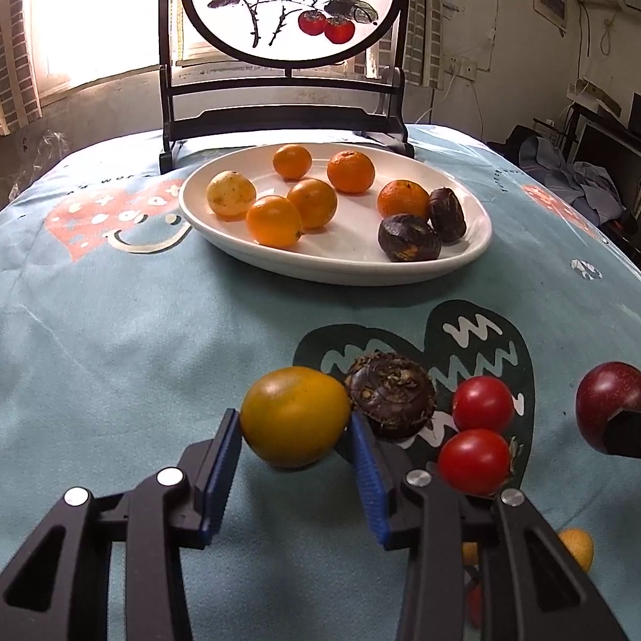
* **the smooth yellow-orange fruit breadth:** 0.037 m
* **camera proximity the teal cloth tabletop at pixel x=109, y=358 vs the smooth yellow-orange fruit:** the smooth yellow-orange fruit
